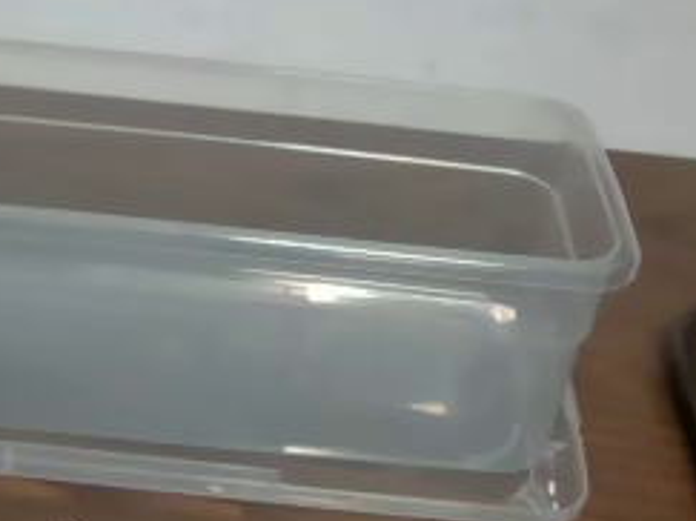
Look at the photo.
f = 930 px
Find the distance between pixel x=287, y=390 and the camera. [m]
Approximately 0.320 m.

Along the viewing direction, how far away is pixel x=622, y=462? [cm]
That's 35.8 cm.

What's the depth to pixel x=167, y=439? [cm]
Roughly 33.6 cm from the viewpoint.

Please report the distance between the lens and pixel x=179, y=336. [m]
Roughly 0.308 m.

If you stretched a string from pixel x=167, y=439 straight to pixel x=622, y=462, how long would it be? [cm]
Close to 17.4 cm.

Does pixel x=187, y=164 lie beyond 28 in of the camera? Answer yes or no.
no

